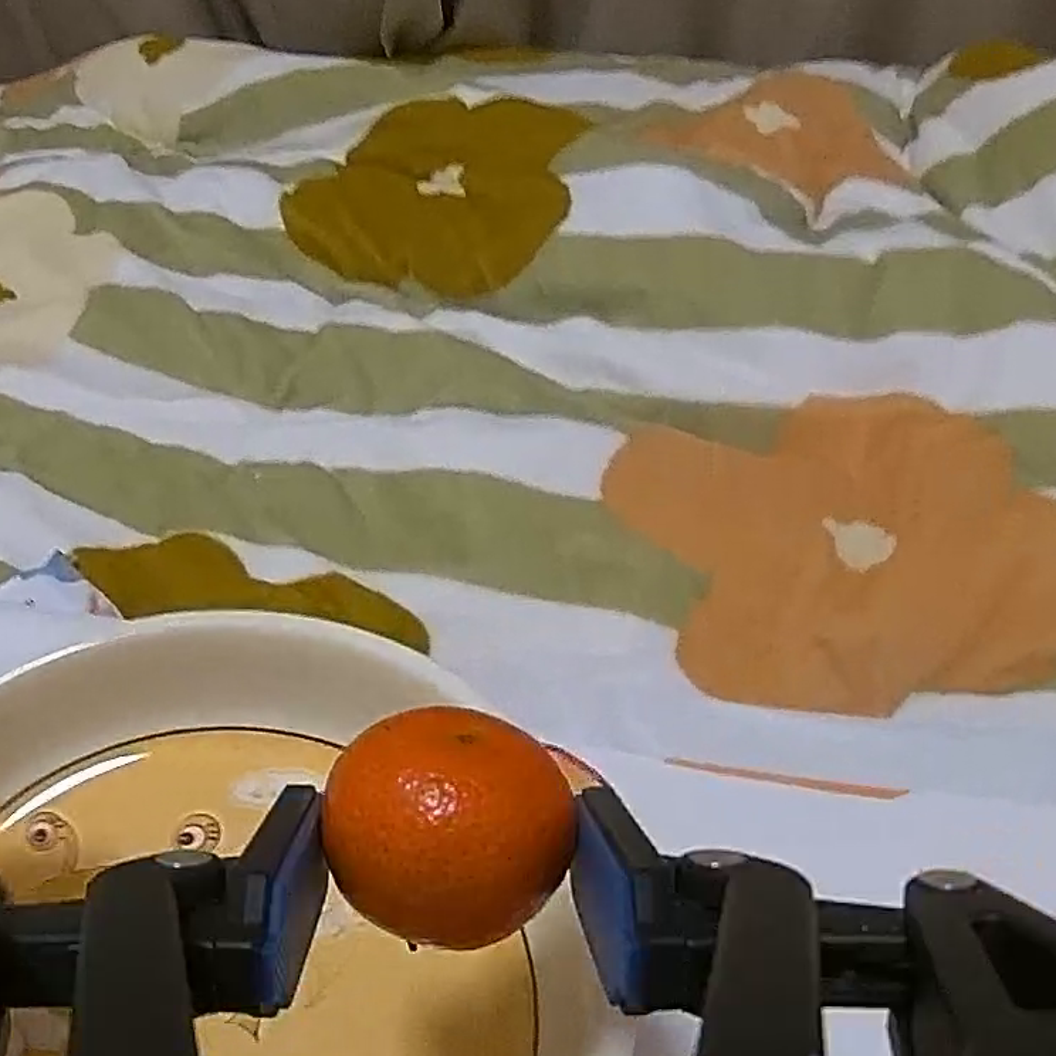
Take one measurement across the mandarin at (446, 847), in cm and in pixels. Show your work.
Real size ~ 3.2 cm
Edges: (439, 947), (458, 707)
Size in the image = sqrt((458 - 439)**2 + (947 - 707)**2) = 241 px
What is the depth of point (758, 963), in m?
0.077
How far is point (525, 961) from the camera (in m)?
0.220
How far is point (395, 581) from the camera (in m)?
0.568
